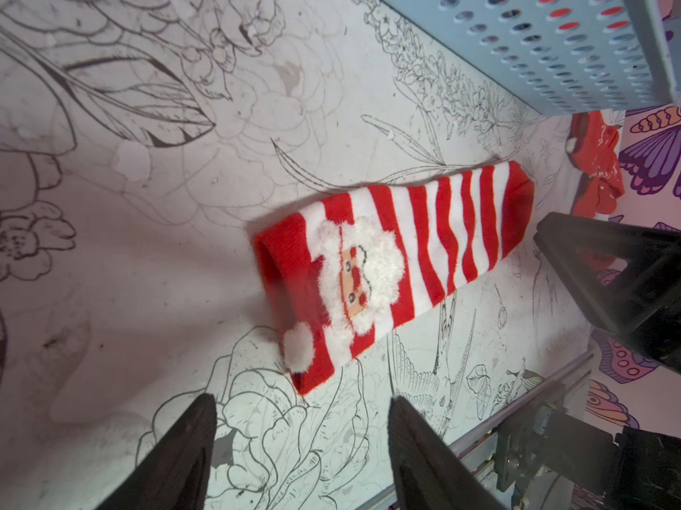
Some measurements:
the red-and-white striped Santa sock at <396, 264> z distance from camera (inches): 6.8
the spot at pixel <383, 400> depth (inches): 7.6
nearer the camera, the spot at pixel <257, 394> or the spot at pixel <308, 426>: spot at pixel <257, 394>
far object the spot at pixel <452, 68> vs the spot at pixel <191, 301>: spot at pixel <452, 68>
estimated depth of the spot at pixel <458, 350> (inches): 10.0
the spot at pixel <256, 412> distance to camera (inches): 5.1
